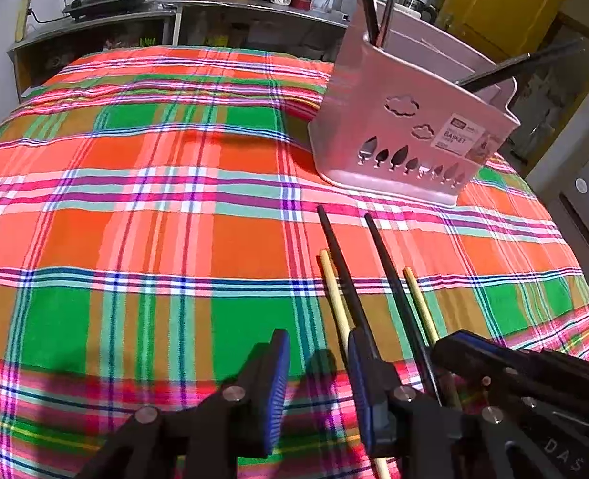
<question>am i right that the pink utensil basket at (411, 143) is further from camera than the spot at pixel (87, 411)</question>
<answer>yep</answer>
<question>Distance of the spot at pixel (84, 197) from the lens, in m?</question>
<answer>0.153</answer>
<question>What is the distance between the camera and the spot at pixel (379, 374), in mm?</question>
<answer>83</answer>
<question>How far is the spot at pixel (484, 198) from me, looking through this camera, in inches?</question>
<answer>11.0</answer>
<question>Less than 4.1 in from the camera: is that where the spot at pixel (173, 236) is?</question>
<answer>nope</answer>
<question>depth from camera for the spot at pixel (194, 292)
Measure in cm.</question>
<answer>13.9</answer>
